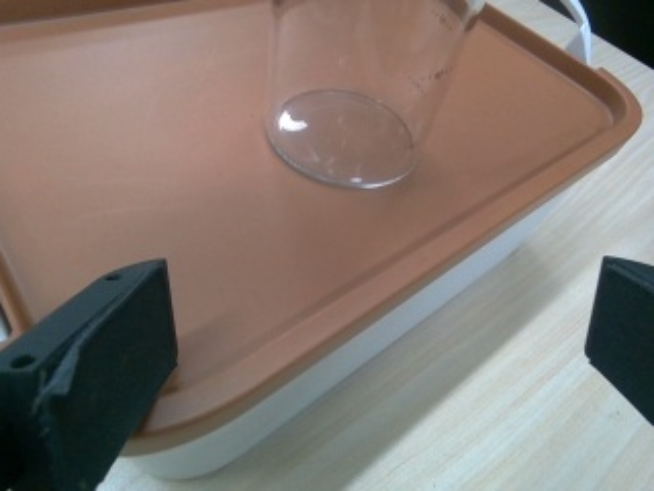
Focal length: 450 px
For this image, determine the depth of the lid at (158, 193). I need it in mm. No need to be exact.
roughly 132 mm
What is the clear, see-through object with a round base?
A transparent cup or beaker
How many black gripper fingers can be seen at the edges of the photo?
Two
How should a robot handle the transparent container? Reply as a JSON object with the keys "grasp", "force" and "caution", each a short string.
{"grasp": "close the fingers on opposite sides of its wall", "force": "gentle but firm", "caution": "it may be breakable and slippery, so keep it upright and lift slowly"}
